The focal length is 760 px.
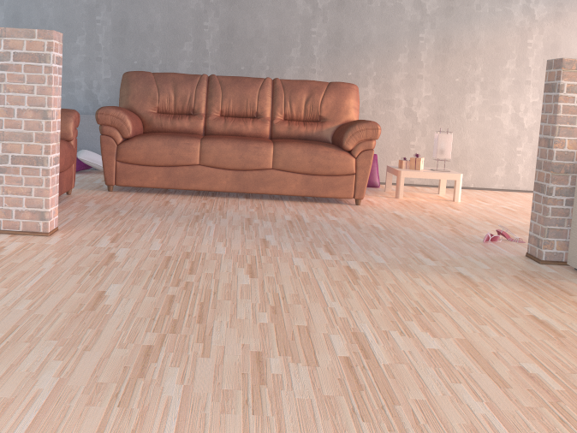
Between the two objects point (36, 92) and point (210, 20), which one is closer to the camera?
point (36, 92)

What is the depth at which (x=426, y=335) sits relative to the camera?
2.63 metres

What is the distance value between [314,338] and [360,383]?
0.40m

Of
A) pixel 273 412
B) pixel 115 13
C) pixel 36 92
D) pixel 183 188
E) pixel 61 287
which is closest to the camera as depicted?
pixel 273 412

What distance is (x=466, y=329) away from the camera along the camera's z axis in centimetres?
274

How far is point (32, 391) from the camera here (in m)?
1.89

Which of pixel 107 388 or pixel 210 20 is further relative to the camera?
pixel 210 20

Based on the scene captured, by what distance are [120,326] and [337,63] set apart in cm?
541

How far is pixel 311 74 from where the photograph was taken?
293 inches

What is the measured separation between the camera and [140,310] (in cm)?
267

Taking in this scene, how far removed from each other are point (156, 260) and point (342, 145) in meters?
2.67

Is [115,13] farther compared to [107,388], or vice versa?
[115,13]

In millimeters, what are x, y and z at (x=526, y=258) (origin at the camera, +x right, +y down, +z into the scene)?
(1264, 224, 4178)

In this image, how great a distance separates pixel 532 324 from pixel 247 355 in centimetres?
117

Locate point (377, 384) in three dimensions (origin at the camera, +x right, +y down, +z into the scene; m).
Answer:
(0.24, 0.46, 2.14)

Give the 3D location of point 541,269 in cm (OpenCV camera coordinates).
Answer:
(126, 26, 390)

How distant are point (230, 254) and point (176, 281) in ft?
2.10

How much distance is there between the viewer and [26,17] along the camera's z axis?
718cm

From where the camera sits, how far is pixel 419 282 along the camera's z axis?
3424 mm

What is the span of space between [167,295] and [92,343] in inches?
24.8

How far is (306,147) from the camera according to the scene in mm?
5815

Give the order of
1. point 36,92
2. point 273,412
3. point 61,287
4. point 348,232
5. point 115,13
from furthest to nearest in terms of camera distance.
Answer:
point 115,13 → point 348,232 → point 36,92 → point 61,287 → point 273,412

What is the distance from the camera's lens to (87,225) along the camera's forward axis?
427cm
